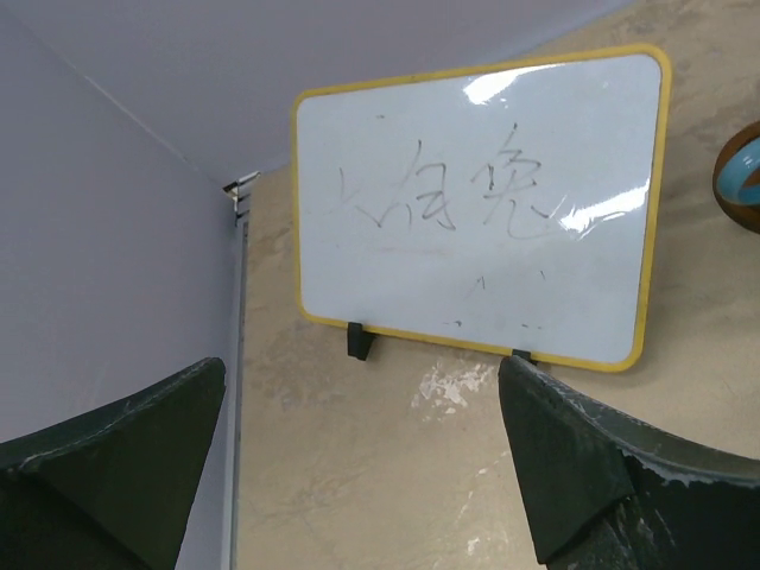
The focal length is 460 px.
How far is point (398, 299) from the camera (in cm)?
39.6
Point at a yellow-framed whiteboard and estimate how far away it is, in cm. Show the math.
Location: (475, 202)
Edge pixels: (293, 190), (658, 209)
Span in the image = √((658 - 293)² + (209 - 190)²) = 365 px
Physical span ≈ 29.6 cm
Distance = focal length · physical span / span in the image = 460 · 29.6 / 365 = 37.3 cm
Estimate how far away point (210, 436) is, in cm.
13.5
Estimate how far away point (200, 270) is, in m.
0.563
